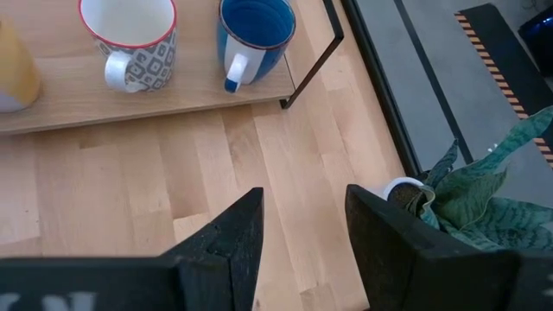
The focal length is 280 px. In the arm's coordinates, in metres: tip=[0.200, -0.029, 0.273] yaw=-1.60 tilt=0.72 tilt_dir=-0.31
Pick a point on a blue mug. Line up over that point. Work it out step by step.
Blue mug: pixel (256, 28)
Going straight down, the gripper lands at: (235, 235)
Gap right in the picture ≈ 0.004 m
Gap up in the picture ≈ 0.245 m
Picture right, in the arm's axes = (cos(yaw), sin(yaw)) = (cos(-1.60), sin(-1.60)) = (-0.029, -1.000)
Picture up, in the arm's axes = (-sin(yaw), cos(yaw)) = (1.000, -0.029)
Move = gap right × picture right + gap up × picture up = 0.004 × (-0.029, -1.000) + 0.245 × (1.000, -0.029) = (0.245, -0.011) m
Target = tip + move = (0.200, -0.029) + (0.245, -0.011) = (0.445, -0.040) m
Length of the move = √(0.245² + (-0.011)²) = 0.245 m
Lined up before moving (within 0.02 m)? 0.245 ≥ 0.02, so no
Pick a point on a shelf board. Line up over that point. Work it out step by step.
Shelf board: pixel (78, 102)
Going straight down, the gripper lands at: (235, 235)
Gap right in the picture ≈ -0.191 m
Gap up in the picture ≈ 0.140 m
Picture right, in the arm's axes = (cos(yaw), sin(yaw)) = (cos(-1.60), sin(-1.60)) = (-0.029, -1.000)
Picture up, in the arm's axes = (-sin(yaw), cos(yaw)) = (1.000, -0.029)
Move = gap right × picture right + gap up × picture up = -0.191 × (-0.029, -1.000) + 0.140 × (1.000, -0.029) = (0.146, 0.187) m
Target = tip + move = (0.200, -0.029) + (0.146, 0.187) = (0.346, 0.158) m
Length of the move = √(0.146² + 0.187²) = 0.237 m
Lined up before moving (within 0.02 m)? 0.237 ≥ 0.02, so no
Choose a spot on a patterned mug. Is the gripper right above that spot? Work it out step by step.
Patterned mug: pixel (131, 25)
Going straight down, the gripper lands at: (235, 235)
Gap right in the picture ≈ -0.124 m
Gap up in the picture ≈ 0.188 m
Picture right, in the arm's axes = (cos(yaw), sin(yaw)) = (cos(-1.60), sin(-1.60)) = (-0.029, -1.000)
Picture up, in the arm's axes = (-sin(yaw), cos(yaw)) = (1.000, -0.029)
Move = gap right × picture right + gap up × picture up = -0.124 × (-0.029, -1.000) + 0.188 × (1.000, -0.029) = (0.192, 0.119) m
Target = tip + move = (0.200, -0.029) + (0.192, 0.119) = (0.392, 0.090) m
Length of the move = √(0.192² + 0.119²) = 0.226 m
Lined up (within 0.02 m)? 0.226 ≥ 0.02, so no
